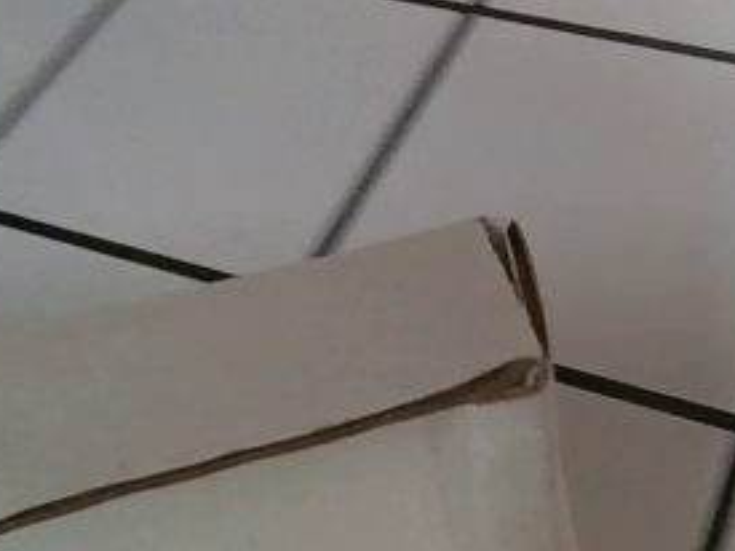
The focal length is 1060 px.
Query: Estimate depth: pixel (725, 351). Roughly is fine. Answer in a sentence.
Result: I'd say 20 cm.
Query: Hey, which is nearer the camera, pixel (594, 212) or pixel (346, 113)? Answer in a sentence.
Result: The closer one is pixel (594, 212).
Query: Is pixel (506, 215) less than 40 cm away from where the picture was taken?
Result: Yes
